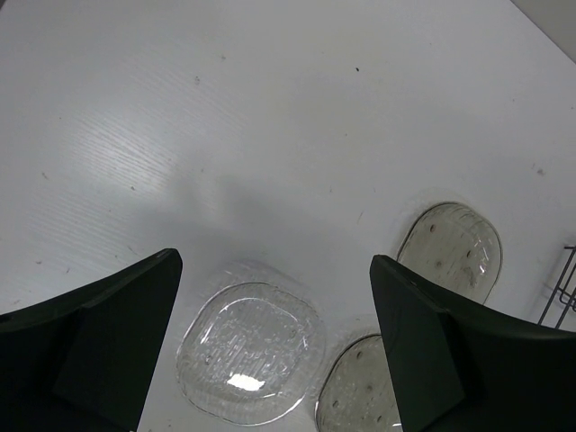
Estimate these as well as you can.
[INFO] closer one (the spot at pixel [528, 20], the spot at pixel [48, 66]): the spot at pixel [48, 66]
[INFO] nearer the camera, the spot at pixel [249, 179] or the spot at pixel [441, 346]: the spot at pixel [441, 346]
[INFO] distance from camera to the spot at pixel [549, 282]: 478 mm
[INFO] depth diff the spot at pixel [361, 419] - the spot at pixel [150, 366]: 292 mm
